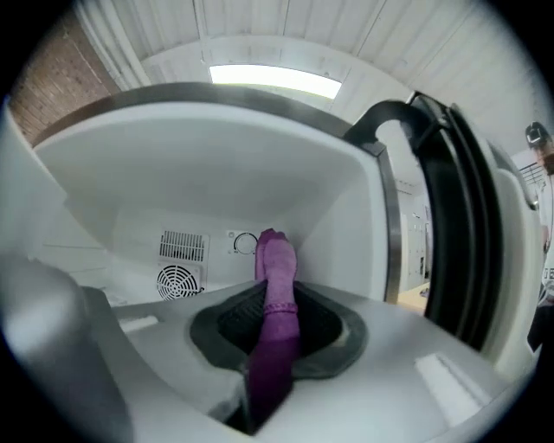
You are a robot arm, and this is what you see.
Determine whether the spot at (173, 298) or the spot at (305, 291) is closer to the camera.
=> The spot at (305, 291).
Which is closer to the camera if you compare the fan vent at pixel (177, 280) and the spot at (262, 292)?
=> The spot at (262, 292).
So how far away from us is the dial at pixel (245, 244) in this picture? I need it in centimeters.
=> 20.4 cm.
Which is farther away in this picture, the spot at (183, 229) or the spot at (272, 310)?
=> The spot at (183, 229).
